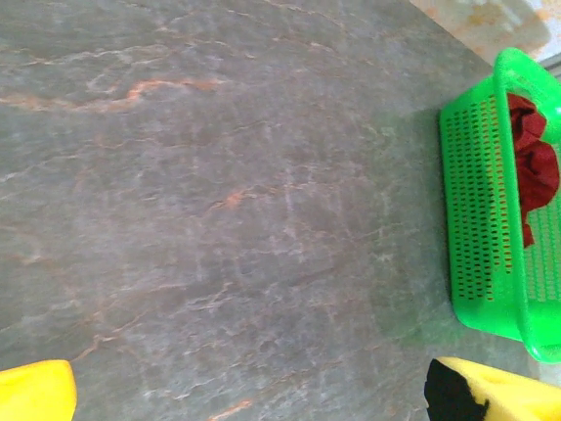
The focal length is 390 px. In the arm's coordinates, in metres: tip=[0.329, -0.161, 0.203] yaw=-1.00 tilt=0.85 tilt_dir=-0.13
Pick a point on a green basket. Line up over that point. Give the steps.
Green basket: pixel (505, 284)
Spot straight below the gripper: (76, 330)
Error right in the image ≈ 0.424 m
Error up in the image ≈ 0.031 m
Image right, in the arm's axes = (cos(yaw), sin(yaw)) = (cos(-1.00), sin(-1.00)) = (0.540, -0.841)
Image up, in the arm's axes = (-sin(yaw), cos(yaw)) = (0.841, 0.540)
Move = error right * image right + error up * image up = 0.424 * (0.540, -0.841) + 0.031 * (0.841, 0.540) = (0.255, -0.340) m
Goal = tip + move = (0.329, -0.161) + (0.255, -0.340) = (0.584, -0.501) m
Length of the move = sqrt(0.255^2 + (-0.340)^2) = 0.425 m
Lined up before the move (within 0.02 m)? 0.425 >= 0.02, so no
